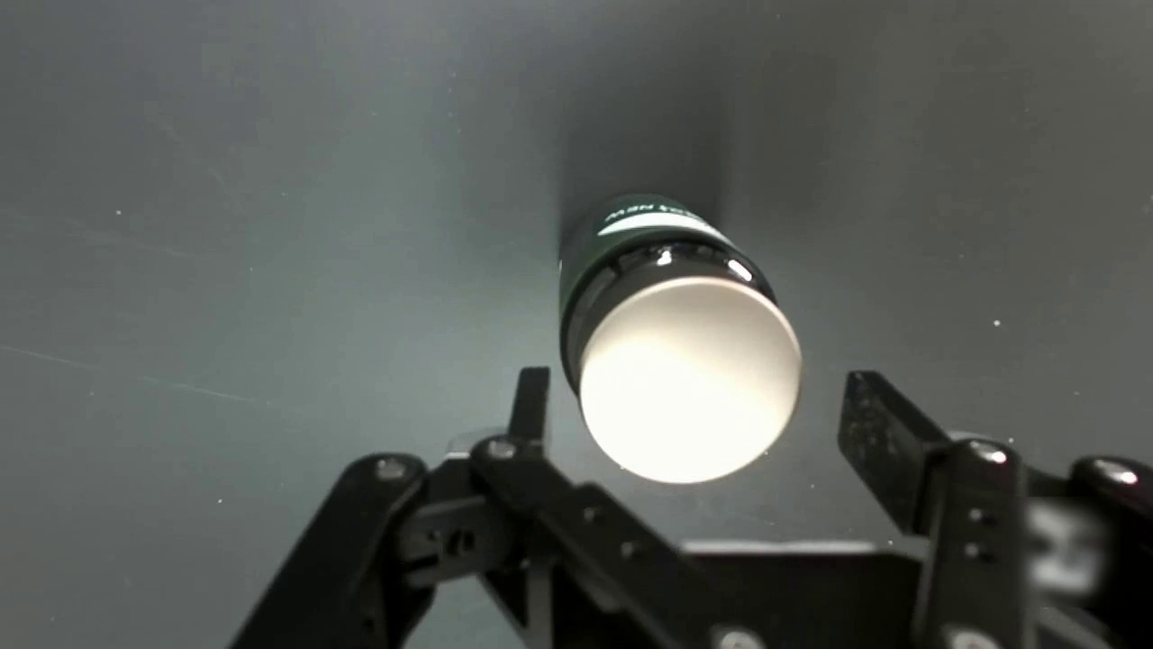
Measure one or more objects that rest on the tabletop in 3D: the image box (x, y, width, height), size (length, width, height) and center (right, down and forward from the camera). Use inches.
dark bottle with white cap: [560, 195, 242, 288], [2.4, 2.2, 4.4], [1.0, -0.3, 8.6] in

